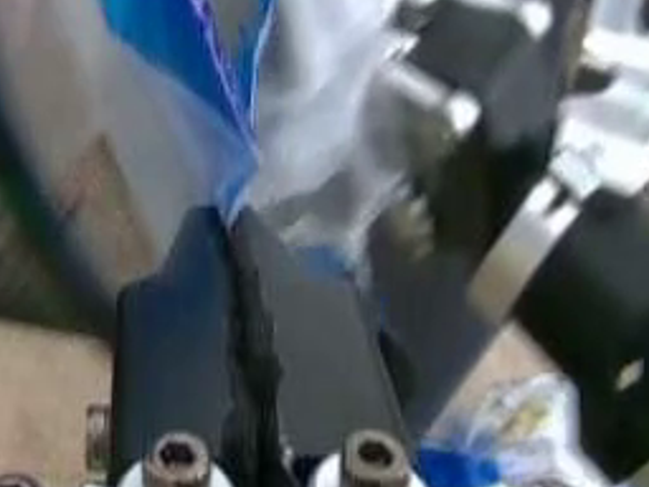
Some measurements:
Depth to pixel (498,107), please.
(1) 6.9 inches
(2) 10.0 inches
2
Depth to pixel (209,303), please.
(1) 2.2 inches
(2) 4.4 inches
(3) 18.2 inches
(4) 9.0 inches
2
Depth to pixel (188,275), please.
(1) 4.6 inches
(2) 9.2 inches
1
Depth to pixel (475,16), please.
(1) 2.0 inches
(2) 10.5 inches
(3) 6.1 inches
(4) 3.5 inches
2
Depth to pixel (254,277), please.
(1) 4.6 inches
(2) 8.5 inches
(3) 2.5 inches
1
